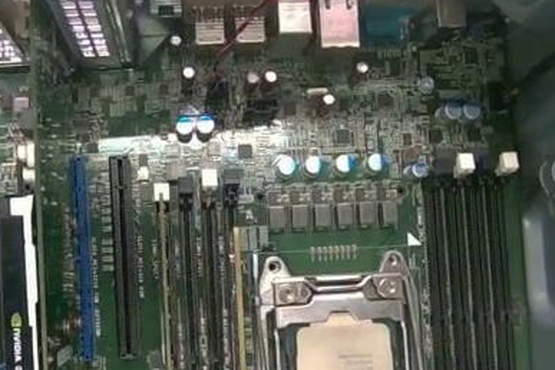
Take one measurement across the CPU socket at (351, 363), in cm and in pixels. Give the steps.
Physical size: about 7.5 cm
Endpoints: (258, 367), (423, 361)
Size in the image = sqrt((423 - 258)^2 + (367 - 361)^2) = 165 px
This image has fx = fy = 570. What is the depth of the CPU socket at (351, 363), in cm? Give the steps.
Depth = focal length * physical size / size in the image = 570 * 7.5 / 165 = 25.9 cm
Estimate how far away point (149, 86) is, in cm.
26.4
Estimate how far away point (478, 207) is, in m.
0.264
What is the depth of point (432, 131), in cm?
26.8
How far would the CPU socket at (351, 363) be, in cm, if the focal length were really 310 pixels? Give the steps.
Depth = focal length * physical size / size in the image = 310 * 7.5 / 165 = 14.1 cm
